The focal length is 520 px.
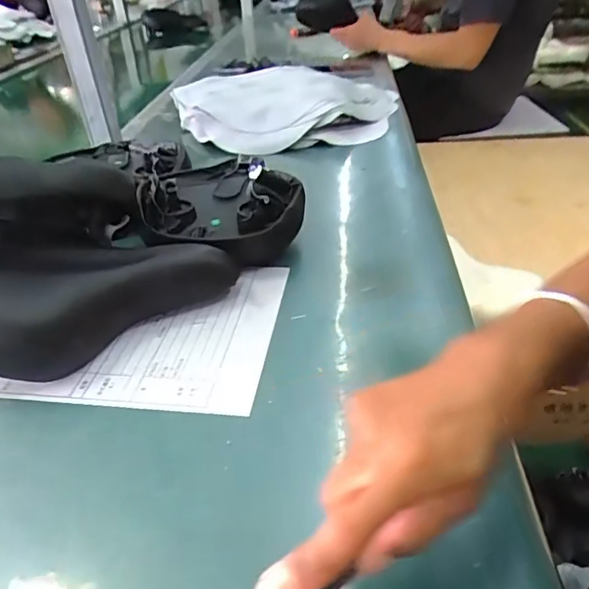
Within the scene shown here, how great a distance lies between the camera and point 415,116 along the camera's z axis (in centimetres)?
126.1

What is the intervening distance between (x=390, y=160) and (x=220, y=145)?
0.31 metres

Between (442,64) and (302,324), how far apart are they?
110.3cm

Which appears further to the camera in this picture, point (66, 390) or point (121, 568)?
point (66, 390)

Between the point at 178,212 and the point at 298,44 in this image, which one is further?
the point at 298,44

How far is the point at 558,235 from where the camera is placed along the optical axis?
1323mm

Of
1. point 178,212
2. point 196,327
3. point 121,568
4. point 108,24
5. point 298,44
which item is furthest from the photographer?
point 108,24

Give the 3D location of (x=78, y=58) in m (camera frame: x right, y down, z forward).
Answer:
(-0.343, -0.374, 0.830)

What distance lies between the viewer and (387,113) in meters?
1.02

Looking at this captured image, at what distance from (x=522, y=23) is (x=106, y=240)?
132.1 cm

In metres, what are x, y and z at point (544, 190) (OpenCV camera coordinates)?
(0.642, -0.266, 1.338)

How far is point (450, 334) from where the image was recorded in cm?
47.2

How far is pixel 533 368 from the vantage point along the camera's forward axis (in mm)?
258

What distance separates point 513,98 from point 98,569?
65.97 inches

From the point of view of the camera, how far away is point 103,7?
2.08 metres

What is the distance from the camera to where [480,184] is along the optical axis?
1255 mm

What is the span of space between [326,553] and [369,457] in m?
0.04

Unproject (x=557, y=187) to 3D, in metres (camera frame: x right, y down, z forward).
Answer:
(0.684, -0.278, 1.354)

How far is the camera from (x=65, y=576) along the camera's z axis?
0.977 feet

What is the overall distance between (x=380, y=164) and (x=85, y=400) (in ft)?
2.21

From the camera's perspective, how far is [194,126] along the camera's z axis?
0.92m

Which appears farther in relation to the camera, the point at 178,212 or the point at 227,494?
the point at 178,212

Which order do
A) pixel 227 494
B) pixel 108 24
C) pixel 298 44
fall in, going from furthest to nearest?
pixel 108 24 > pixel 298 44 > pixel 227 494
